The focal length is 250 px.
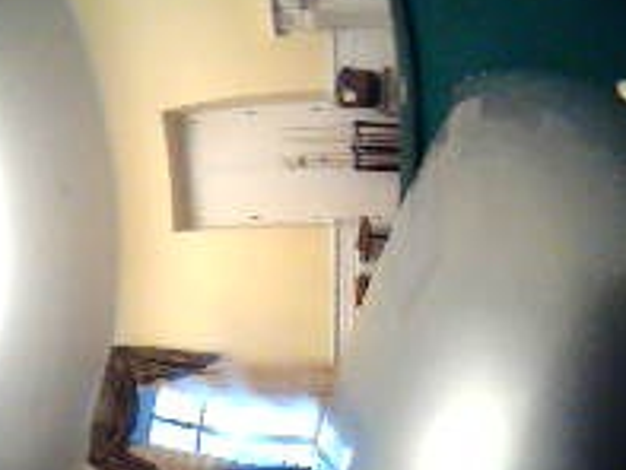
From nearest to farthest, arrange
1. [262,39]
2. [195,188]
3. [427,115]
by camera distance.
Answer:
[427,115]
[262,39]
[195,188]

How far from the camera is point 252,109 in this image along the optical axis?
2642 mm

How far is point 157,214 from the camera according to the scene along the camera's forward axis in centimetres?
267.3

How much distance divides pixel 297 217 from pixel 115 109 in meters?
2.730

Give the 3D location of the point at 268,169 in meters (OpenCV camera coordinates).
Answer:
(-0.497, -0.750, 2.749)

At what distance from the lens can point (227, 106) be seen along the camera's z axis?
2.577m

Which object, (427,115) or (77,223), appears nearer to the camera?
(427,115)

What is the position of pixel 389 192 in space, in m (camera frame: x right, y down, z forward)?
(0.835, -0.480, 2.647)

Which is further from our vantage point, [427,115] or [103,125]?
[103,125]

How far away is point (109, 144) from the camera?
8.327ft

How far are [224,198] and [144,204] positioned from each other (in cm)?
104.8

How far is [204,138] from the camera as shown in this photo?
2.736 m

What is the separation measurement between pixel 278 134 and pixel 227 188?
33.80 inches

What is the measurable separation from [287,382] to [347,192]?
211.4 cm

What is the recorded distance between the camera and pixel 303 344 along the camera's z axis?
7.855ft

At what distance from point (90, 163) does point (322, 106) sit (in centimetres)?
295.0

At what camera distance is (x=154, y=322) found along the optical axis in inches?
99.36

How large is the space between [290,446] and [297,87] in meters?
3.749

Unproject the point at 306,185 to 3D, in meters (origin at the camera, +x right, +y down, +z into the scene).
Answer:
(-0.066, -0.552, 2.727)

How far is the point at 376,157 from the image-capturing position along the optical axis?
257.7 centimetres

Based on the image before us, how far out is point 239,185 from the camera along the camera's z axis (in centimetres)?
279.4

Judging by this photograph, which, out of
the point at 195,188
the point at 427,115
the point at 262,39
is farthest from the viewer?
the point at 195,188

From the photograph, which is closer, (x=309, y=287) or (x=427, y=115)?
(x=427, y=115)
